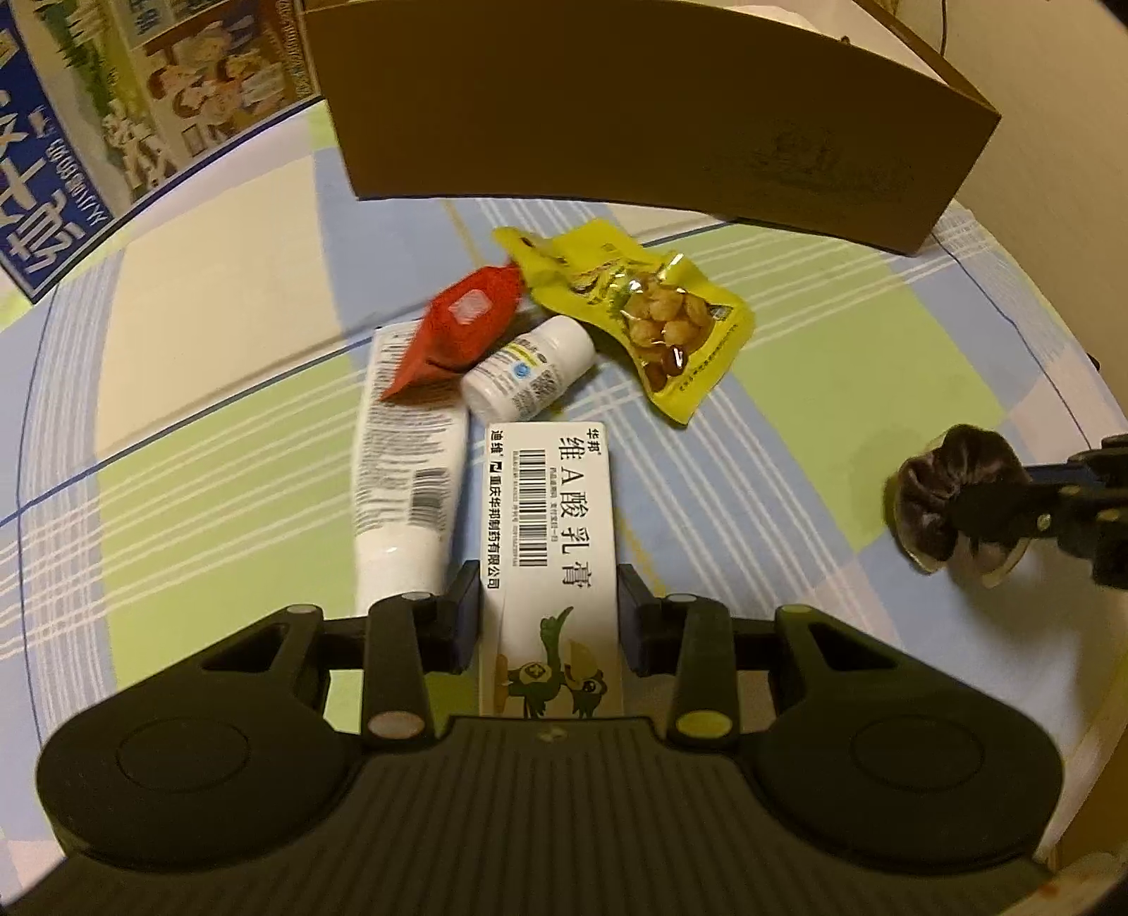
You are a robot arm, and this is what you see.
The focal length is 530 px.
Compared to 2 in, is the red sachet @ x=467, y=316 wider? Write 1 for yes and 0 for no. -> 0
